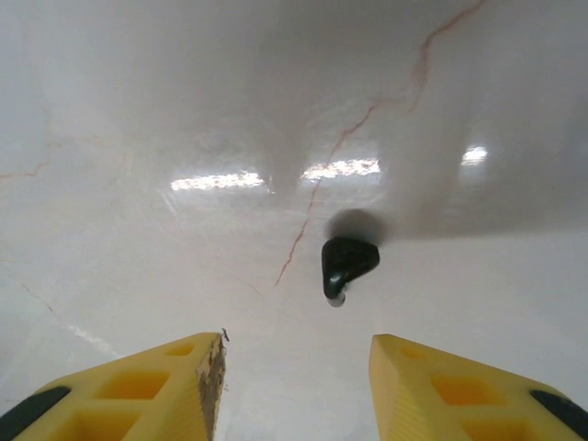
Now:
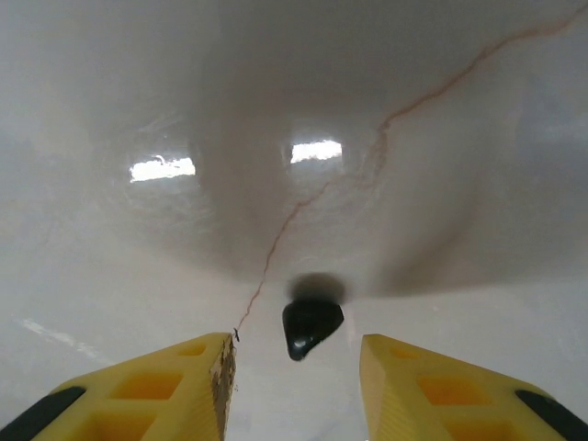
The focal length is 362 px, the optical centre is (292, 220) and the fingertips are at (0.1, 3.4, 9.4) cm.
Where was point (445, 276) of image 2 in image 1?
[487, 214]
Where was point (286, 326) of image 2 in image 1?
[324, 264]
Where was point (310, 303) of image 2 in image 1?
[348, 241]
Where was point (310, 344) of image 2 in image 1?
[345, 278]
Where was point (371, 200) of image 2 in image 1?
[412, 126]
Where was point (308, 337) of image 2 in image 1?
[343, 273]
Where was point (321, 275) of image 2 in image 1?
[360, 213]
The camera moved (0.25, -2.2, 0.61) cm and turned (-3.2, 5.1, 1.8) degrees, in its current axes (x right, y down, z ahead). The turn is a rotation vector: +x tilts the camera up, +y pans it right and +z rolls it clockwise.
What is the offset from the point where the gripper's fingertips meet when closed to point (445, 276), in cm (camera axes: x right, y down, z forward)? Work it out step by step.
Match in image 1: (487, 214)
Lens distortion: small
Corrected for the turn = (487, 214) rotated by (3.2, -5.1, -1.8) degrees = (447, 189)
Disparity in y = 189 - 276 = -87 px
Pixels from centre = 189 - 220 = -31 px
Depth = (focal length * move down - pixels from centre * move ahead) / disparity = (362 * (-2.2) - (-31) * 0.61) / (-87) = (-796.4 - (-18.91)) / (-87) = -777.49 / (-87) = 8.9 cm
Right of the camera = (x - centre x) * depth / focal length = (445 - 292) * 8.9 / 362 = 3.8 cm
Down from the camera = (y - centre y) * depth / focal length = (276 - 220) * 8.9 / 362 = 1.4 cm
Offset = (right, down, depth) - fingertips = (3.8, 1.4, 8.9) - (0.1, 3.4, 9.4) = (3.7, -2.0, -0.5) cm
Between the fingers? no
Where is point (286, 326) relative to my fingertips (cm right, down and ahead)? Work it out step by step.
Match in image 1: (324, 264)
Lens distortion: small
Corrected for the turn = (324, 264) rotated by (3.2, -5.1, -1.8) degrees = (293, 243)
Disparity in y = 243 - 326 = -83 px
Pixels from centre = 243 - 220 = 23 px
Depth = (focal length * move down - pixels from centre * move ahead) / disparity = (362 * (-2.2) - 23 * 0.61) / (-83) = (-796.4 - 14.03) / (-83) = -810.43 / (-83) = 9.8 cm
Right of the camera = (x - centre x) * depth / focal length = (286 - 292) * 9.8 / 362 = -0.2 cm
Down from the camera = (y - centre y) * depth / focal length = (326 - 220) * 9.8 / 362 = 2.9 cm
Offset = (right, down, depth) - fingertips = (-0.2, 2.9, 9.8) - (0.1, 3.4, 9.4) = (-0.3, -0.5, 0.4) cm
Between the fingers? maybe
